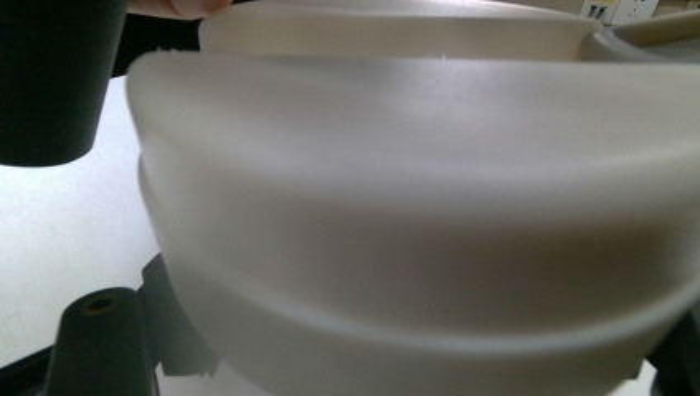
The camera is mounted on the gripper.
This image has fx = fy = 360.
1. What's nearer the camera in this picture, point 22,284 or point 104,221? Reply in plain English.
Point 22,284 sits closer.
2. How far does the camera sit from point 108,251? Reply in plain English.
I'd say 7 inches.
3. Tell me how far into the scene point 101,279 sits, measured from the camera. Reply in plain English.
About 6 inches from the camera.
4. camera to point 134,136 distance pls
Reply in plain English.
That's 11 inches.
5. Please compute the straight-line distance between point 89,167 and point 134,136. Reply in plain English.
Straight line: 2 inches.
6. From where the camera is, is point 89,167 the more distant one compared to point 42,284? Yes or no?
yes
